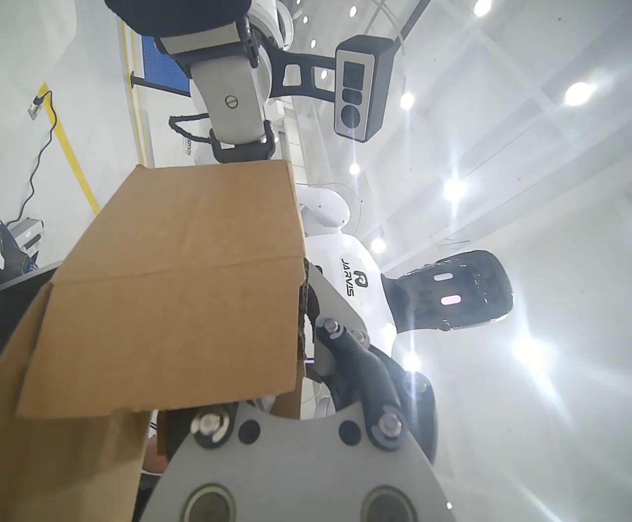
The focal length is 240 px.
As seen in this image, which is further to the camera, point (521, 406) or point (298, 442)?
point (521, 406)

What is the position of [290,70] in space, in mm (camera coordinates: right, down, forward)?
(-11, -182, 213)

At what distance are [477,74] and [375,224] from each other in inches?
120.10

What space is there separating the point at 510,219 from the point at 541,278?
40.26 inches

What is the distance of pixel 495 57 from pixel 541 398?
5.240m

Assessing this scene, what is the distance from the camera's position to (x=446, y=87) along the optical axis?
4068 millimetres

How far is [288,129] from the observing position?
20.475 feet

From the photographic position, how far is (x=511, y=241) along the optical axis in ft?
11.960

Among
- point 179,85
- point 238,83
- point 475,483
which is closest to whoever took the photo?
point 238,83

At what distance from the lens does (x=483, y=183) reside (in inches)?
152.97

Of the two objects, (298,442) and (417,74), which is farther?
(417,74)

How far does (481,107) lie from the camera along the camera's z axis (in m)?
3.722

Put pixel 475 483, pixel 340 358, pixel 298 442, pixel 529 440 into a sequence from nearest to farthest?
pixel 298 442, pixel 340 358, pixel 529 440, pixel 475 483

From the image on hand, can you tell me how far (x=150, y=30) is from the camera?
0.100m

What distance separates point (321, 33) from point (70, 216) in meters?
6.887

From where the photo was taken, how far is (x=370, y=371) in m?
0.070

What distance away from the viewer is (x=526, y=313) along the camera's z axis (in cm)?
337.5

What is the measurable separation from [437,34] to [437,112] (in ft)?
4.477

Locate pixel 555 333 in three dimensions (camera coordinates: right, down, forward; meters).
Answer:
(3.594, 0.968, 3.081)

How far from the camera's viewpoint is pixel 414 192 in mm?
4574

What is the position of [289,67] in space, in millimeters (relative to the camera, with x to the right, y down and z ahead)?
(-12, -184, 212)

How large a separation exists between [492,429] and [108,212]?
528.7 centimetres
